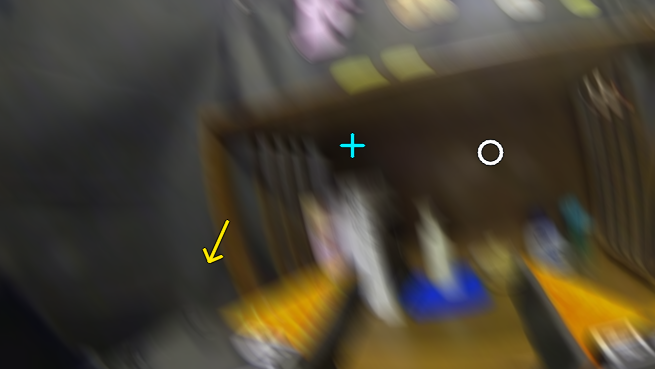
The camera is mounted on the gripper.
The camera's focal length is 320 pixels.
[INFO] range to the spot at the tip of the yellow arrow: 95.2 centimeters.
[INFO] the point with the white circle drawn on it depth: 56.2 centimeters.
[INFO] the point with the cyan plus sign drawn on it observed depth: 69.0 centimeters.
